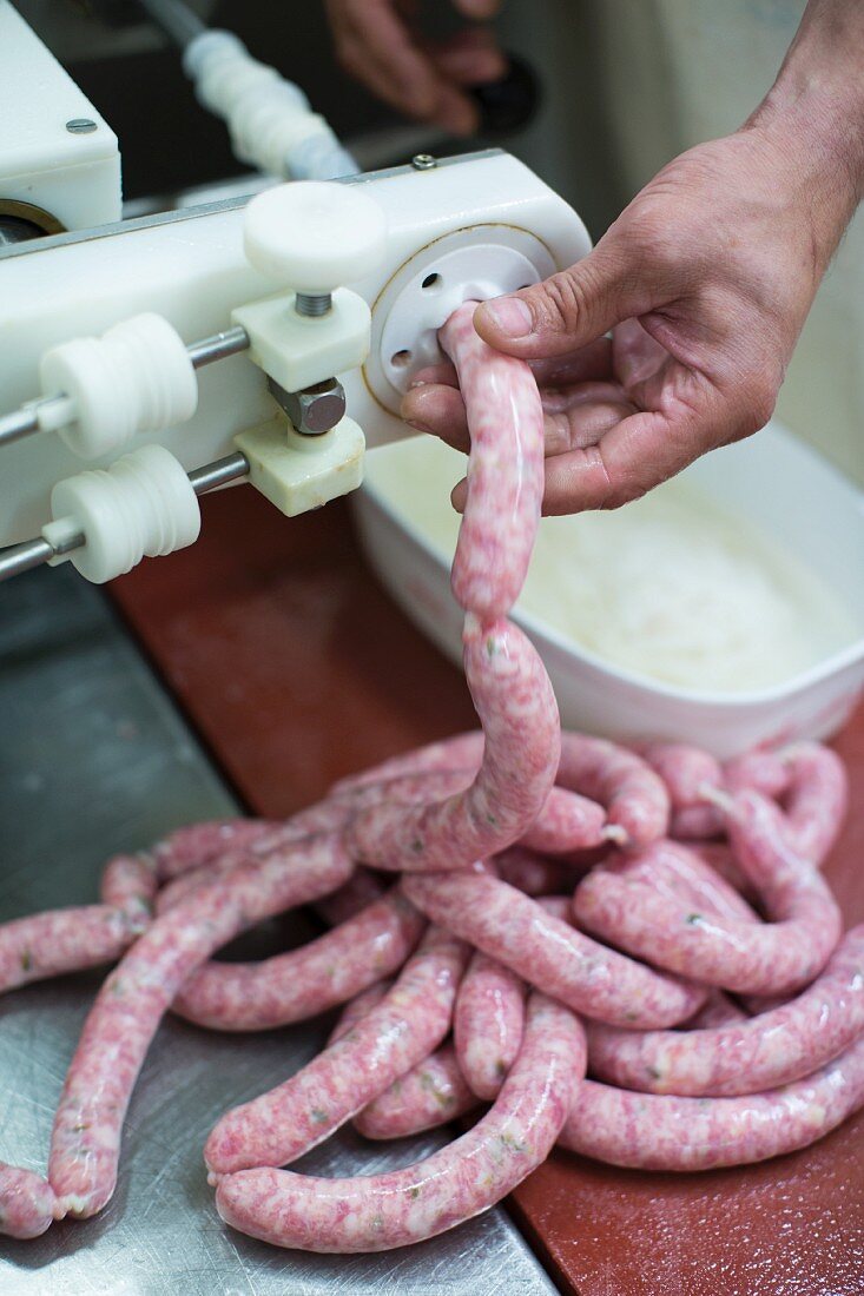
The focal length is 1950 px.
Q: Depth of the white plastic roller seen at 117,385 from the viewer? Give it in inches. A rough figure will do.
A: Depth: 20 inches.
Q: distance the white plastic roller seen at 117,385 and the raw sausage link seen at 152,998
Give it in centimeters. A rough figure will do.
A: They're about 24 centimeters apart.
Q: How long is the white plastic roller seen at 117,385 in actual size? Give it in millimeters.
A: It's 44 millimeters long.
